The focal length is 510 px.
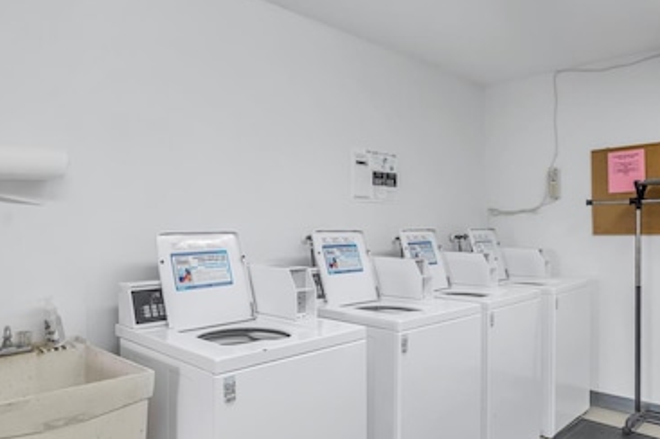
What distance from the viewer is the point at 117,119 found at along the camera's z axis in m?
2.07

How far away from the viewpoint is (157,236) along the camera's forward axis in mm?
2086

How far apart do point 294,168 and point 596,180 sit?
7.42ft

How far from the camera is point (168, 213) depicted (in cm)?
219

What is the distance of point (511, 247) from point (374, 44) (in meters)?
1.88

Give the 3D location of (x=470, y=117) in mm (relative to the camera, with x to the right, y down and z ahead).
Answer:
(1091, -779, 4125)

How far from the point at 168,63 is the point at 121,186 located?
0.58 metres

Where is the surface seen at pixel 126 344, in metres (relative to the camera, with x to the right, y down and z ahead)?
(-0.77, 0.47, 1.86)

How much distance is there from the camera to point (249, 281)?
223cm

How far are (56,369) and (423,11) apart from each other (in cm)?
244

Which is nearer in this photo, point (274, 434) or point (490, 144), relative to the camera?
point (274, 434)

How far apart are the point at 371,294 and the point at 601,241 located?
1.94m

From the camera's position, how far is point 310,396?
160 centimetres

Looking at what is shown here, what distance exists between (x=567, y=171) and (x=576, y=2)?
1400 mm

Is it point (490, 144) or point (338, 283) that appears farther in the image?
point (490, 144)

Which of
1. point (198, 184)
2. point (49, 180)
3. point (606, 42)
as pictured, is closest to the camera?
point (49, 180)

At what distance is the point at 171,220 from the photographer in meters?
2.20

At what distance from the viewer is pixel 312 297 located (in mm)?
2059

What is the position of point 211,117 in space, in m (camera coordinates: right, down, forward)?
(-0.55, -0.46, 2.37)

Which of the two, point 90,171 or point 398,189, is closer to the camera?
point 90,171

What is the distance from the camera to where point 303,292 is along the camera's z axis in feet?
6.81

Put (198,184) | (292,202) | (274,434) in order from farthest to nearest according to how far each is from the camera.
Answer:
(292,202), (198,184), (274,434)

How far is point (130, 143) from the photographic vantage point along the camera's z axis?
6.87ft
